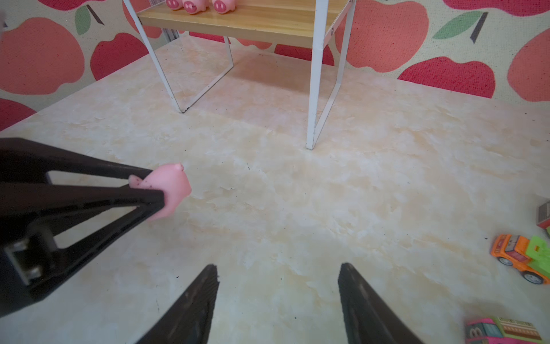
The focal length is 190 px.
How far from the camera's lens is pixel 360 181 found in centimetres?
28.9

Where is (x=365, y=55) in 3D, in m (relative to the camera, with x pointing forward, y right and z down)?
(0.467, 0.214, -0.246)

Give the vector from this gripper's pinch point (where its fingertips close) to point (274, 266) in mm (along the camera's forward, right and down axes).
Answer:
(131, -3, 63)

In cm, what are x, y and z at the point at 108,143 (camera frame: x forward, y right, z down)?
(36.3, -32.0, -3.4)

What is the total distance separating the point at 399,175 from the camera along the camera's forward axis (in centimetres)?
29.2

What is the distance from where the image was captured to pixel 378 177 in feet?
0.958

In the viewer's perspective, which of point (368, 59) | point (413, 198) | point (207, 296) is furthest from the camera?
point (368, 59)

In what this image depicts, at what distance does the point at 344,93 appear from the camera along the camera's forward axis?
422 mm

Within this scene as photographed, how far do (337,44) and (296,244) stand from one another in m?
0.463

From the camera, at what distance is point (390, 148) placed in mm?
323

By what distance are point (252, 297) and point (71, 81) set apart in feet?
2.286

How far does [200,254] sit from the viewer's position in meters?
0.237

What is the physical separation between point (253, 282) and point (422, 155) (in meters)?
0.310

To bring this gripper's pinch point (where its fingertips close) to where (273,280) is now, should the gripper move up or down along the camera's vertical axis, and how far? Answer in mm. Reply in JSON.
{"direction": "down", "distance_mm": 74}

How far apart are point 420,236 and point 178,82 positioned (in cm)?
56.4

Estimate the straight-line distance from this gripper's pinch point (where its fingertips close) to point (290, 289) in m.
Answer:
0.143

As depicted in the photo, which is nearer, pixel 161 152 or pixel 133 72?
pixel 161 152

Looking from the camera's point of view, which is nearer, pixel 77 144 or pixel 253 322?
pixel 253 322

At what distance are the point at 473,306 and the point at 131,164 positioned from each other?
48.9 centimetres

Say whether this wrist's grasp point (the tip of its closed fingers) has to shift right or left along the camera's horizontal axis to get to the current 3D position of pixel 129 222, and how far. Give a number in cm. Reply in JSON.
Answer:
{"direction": "left", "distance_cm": 10.3}

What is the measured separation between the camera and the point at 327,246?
23.7 cm

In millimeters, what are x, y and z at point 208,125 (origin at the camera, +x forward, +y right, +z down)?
(381, -136, -71)

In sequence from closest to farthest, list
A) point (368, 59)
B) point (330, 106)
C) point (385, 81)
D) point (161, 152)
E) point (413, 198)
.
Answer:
1. point (413, 198)
2. point (161, 152)
3. point (330, 106)
4. point (385, 81)
5. point (368, 59)

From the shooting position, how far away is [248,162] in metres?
0.321

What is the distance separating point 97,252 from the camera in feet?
0.409

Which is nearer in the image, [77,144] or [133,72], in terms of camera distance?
[77,144]

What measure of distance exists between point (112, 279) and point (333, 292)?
0.256 meters
